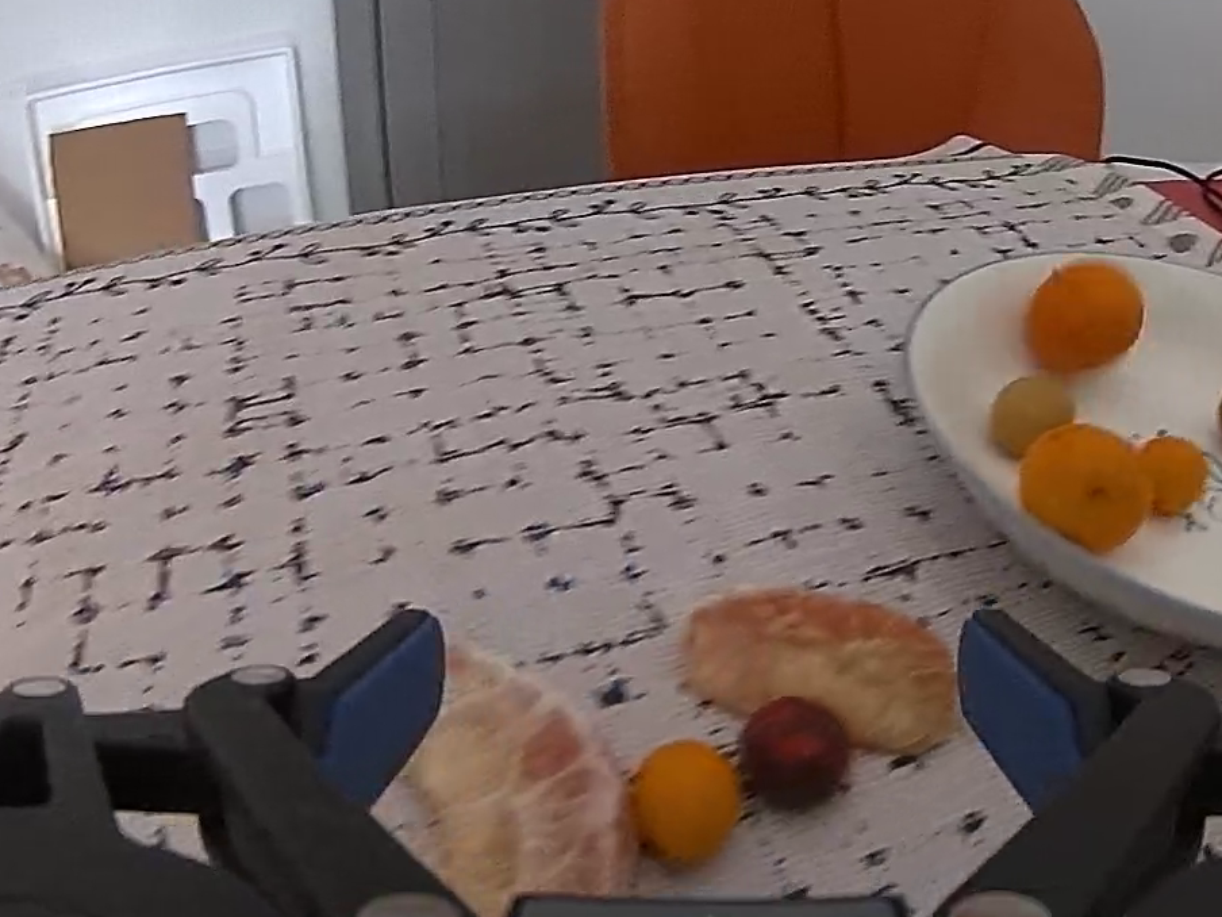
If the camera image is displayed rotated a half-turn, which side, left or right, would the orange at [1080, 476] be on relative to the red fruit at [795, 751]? left
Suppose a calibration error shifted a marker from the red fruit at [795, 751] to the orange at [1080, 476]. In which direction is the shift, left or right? right
